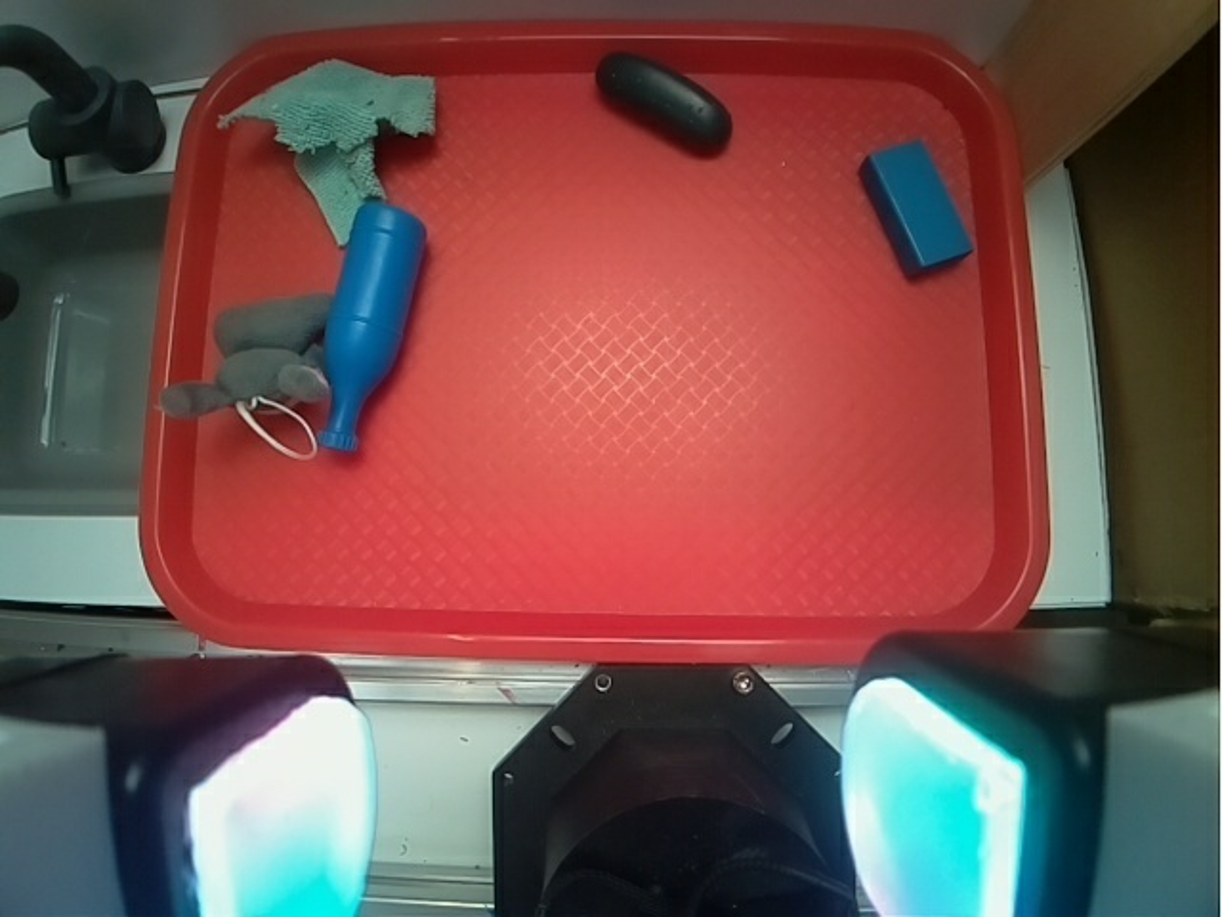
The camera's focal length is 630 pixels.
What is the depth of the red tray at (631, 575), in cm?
30.2
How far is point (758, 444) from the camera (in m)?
0.299
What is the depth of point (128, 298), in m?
0.327
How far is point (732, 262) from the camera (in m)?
0.307
